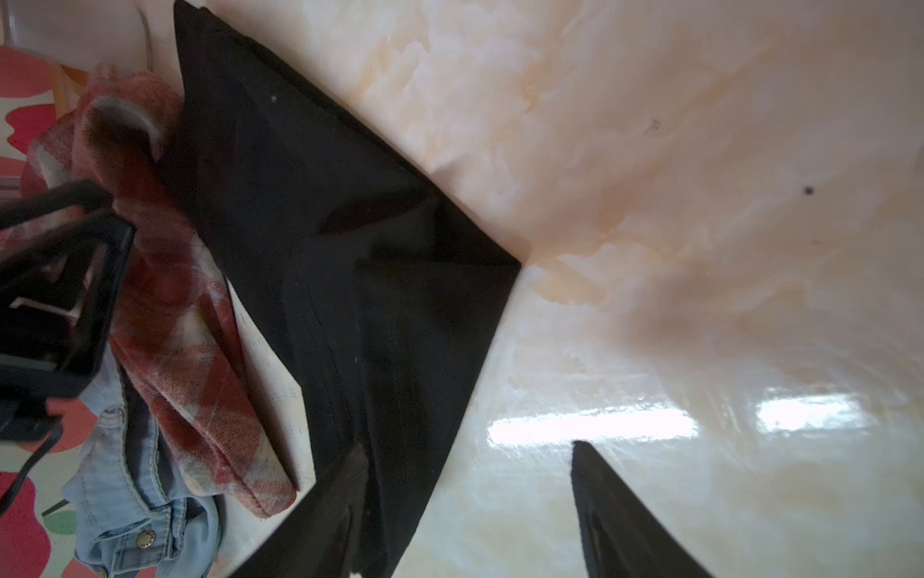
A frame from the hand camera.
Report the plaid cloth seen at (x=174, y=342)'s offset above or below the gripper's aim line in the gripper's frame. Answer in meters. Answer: You'd move 0.079 m down.
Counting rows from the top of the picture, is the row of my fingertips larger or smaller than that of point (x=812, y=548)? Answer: The row number is smaller for the fingertips.
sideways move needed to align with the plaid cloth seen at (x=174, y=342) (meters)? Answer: Approximately 0.248 m to the left.
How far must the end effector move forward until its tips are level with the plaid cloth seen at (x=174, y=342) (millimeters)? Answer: That'd be 160 mm.
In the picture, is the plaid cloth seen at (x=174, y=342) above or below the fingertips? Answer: The plaid cloth seen at (x=174, y=342) appears above the fingertips in the picture.
